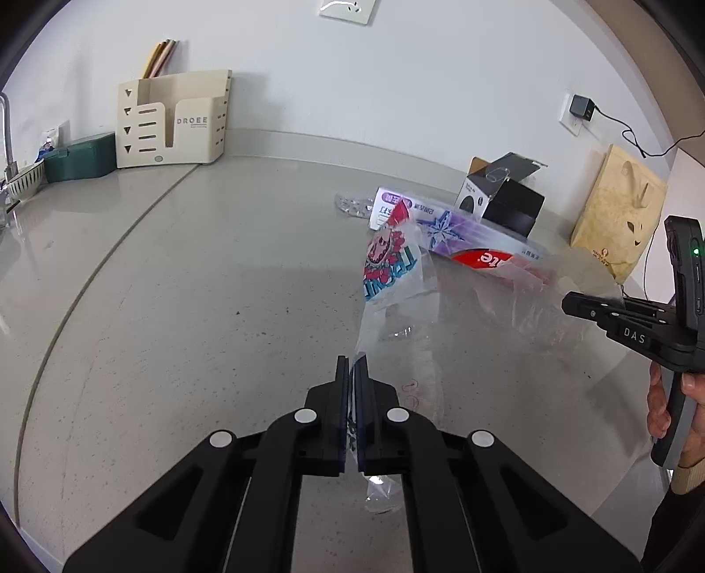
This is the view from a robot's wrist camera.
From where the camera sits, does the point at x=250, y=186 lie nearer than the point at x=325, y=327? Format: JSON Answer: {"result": false}
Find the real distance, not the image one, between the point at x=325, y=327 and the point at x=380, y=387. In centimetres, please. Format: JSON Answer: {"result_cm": 8.8}
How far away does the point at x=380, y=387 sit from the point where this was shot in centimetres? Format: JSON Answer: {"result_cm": 9.4}
